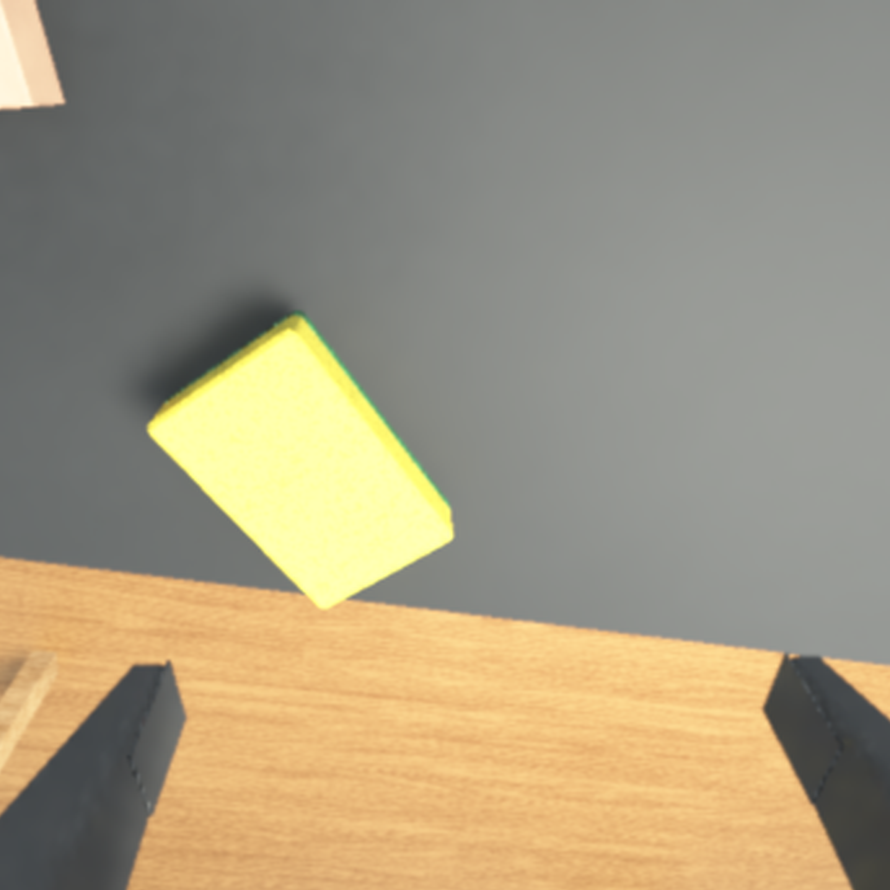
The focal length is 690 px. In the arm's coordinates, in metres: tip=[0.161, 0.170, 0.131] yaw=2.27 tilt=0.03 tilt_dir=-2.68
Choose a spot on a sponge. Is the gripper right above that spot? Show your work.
Sponge: at (303, 461)
Spot straight below the gripper: (440, 324)
Gap right in the picture ≈ -0.057 m
Gap up in the picture ≈ -0.049 m
Picture right, in the arm's axes = (cos(yaw), sin(yaw)) = (cos(2.27), sin(2.27)) = (-0.644, 0.765)
Picture up, in the arm's axes = (-sin(yaw), cos(yaw)) = (-0.765, -0.644)
Move = gap right × picture right + gap up × picture up = -0.057 × (-0.644, 0.765) + (-0.049) × (-0.765, -0.644) = (0.074, -0.012) m
Target = tip + move = (0.161, 0.170) + (0.074, -0.012) = (0.235, 0.158) m
Length of the move = √(0.074² + (-0.012)²) = 0.075 m
Lined up (within 0.02 m)? 0.075 ≥ 0.02, so no
